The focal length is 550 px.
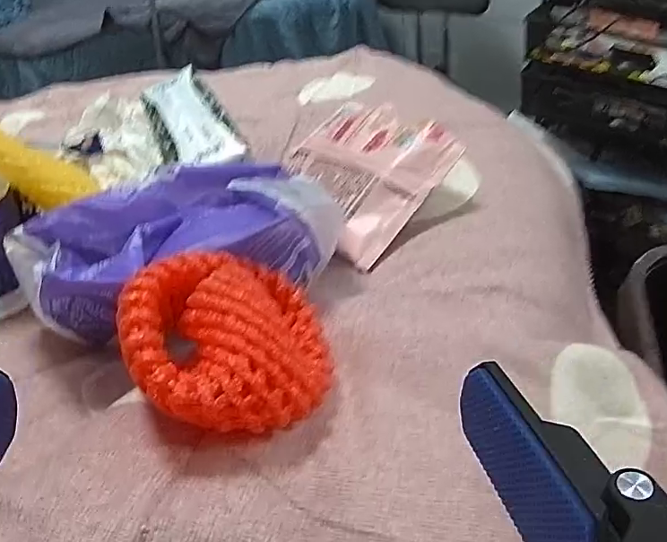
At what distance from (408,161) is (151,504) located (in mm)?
222

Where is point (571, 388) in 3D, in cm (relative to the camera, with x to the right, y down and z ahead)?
(9.4, 4.6, 19.9)

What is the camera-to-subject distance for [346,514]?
0.16 metres

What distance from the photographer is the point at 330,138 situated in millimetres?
345

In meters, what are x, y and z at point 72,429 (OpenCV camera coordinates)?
(-0.098, 0.064, 0.190)

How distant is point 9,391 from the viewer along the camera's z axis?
10.0 cm

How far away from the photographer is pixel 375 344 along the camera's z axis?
21.8 centimetres

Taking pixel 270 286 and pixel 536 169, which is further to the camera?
pixel 536 169

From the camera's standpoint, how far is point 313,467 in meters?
0.17

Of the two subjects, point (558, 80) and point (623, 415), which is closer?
point (623, 415)

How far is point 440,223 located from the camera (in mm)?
295

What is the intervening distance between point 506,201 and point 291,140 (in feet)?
0.54

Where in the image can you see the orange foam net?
(225, 343)

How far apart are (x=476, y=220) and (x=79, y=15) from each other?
1563 millimetres

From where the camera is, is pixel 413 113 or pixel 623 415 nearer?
pixel 623 415

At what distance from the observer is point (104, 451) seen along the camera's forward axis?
0.17m

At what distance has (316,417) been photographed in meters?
0.19

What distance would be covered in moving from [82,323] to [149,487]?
0.338ft
